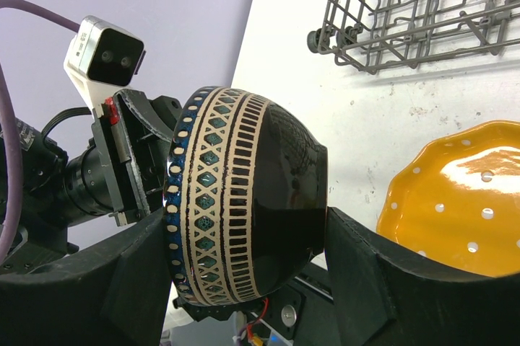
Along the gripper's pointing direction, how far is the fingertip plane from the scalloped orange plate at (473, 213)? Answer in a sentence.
The approach-axis offset between the TCP and the scalloped orange plate is 0.062 m.
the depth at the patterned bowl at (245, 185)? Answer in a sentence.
Along the camera's viewing axis, the patterned bowl at (245, 185) is 0.113 m out.
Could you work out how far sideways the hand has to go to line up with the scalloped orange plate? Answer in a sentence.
In the left-right direction, the scalloped orange plate is displaced from the claw by 0.189 m right.
